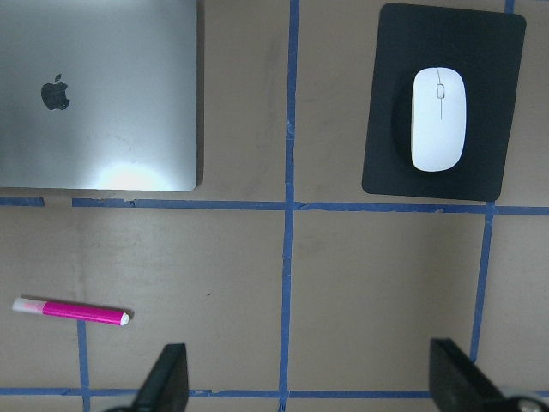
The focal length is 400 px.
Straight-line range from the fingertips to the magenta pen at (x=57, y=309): 16 inches.
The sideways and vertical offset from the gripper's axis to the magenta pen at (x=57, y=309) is 11 inches left and 4 inches down.
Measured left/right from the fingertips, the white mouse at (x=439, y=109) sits 6 inches right.
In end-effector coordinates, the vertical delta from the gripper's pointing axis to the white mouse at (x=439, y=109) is 5 inches up.
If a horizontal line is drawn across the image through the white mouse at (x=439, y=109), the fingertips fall below it.
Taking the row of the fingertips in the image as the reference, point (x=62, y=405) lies below it.
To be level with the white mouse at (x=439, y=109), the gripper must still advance 11 inches.
